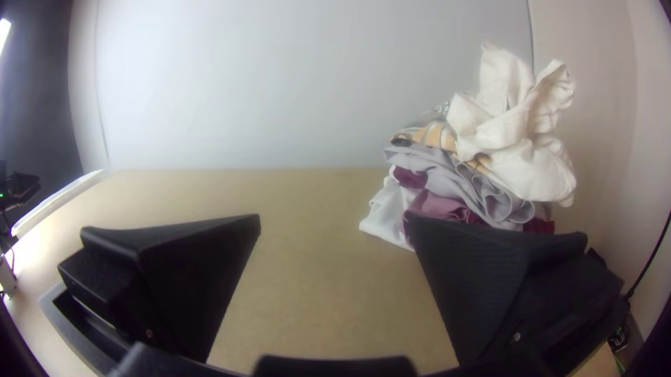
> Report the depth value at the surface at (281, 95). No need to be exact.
63 cm
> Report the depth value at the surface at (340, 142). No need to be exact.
65 cm
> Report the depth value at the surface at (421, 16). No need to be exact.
52 cm
